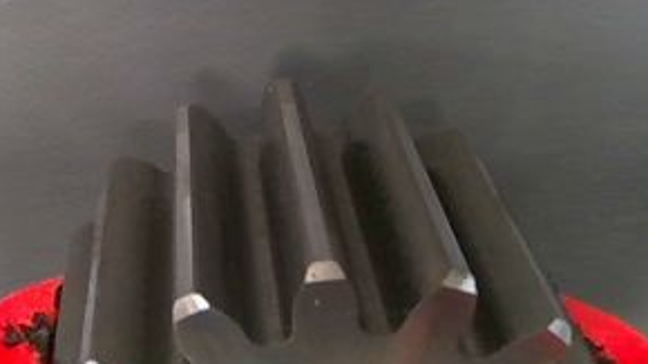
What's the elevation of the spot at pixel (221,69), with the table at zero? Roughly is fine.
0 millimetres.
